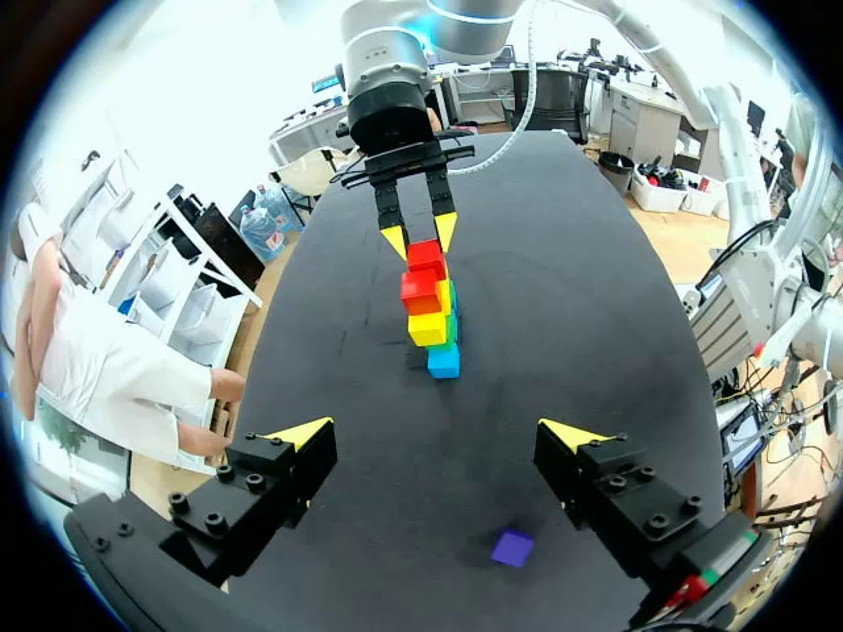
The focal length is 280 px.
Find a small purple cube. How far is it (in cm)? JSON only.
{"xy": [514, 547], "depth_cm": 17.8}
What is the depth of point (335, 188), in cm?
65.1
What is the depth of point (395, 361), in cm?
34.0
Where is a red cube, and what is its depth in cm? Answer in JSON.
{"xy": [426, 256], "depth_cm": 25.5}
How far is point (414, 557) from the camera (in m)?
0.21
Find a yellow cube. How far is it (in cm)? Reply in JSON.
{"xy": [428, 328], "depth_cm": 25.0}
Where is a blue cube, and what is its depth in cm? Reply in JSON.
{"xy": [443, 358], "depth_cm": 29.4}
